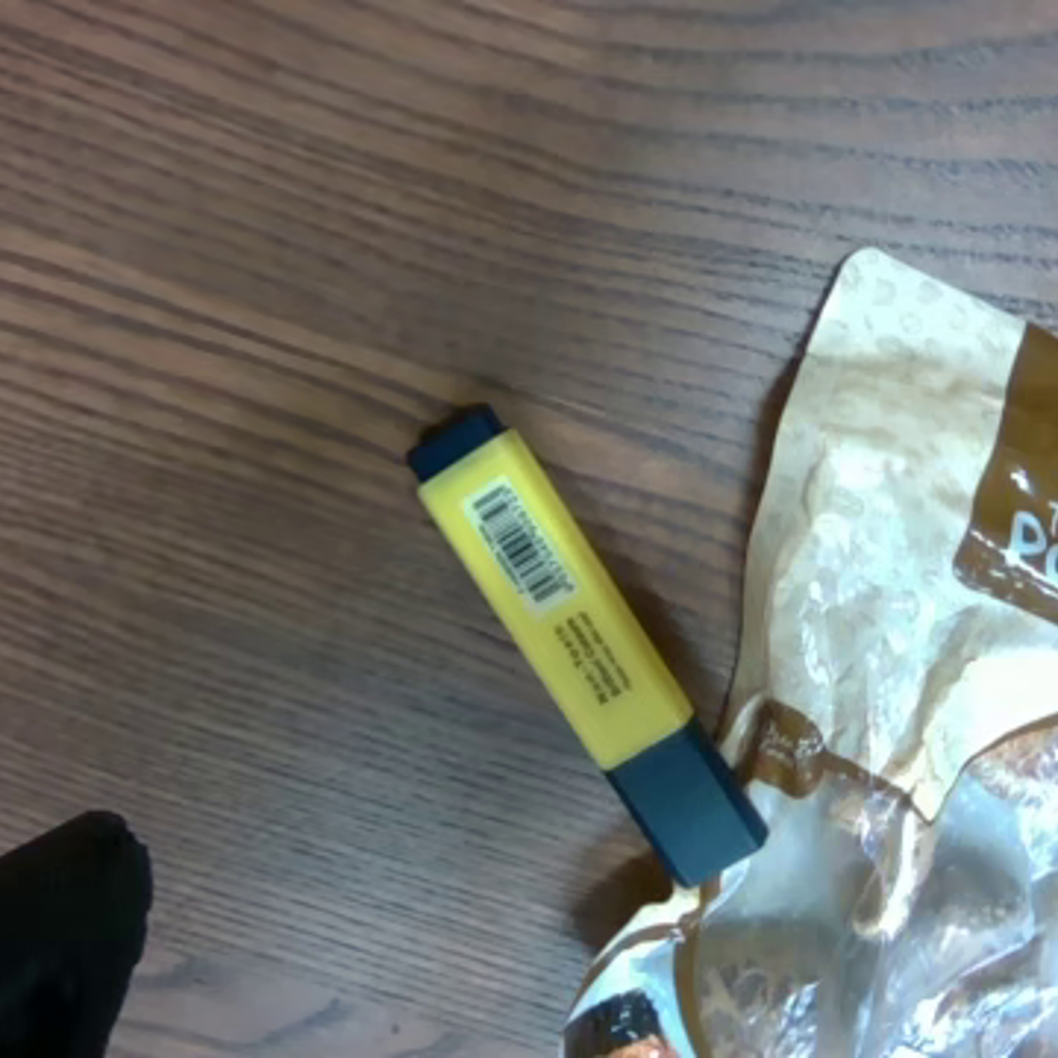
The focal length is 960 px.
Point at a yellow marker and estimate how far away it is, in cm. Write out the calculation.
Pixel: (486, 489)
Endpoints: (444, 424), (724, 865)
Span in pixels = √((724 - 444)² + (865 - 424)²) = 522 px
Actual span ≈ 11.5 cm
Distance = focal length · actual span / span in pixels = 960 · 11.5 / 522 = 21.1 cm
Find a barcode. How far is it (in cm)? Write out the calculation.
Pixel: (518, 545)
Endpoints: (483, 492), (557, 602)
Span in pixels = √((557 - 483)² + (602 - 492)²) = 133 px
Actual span ≈ 2.8 cm
Distance = focal length · actual span / span in pixels = 960 · 2.8 / 133 = 20.2 cm
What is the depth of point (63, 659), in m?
0.23
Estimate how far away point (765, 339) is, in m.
0.21
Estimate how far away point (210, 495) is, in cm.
21.8
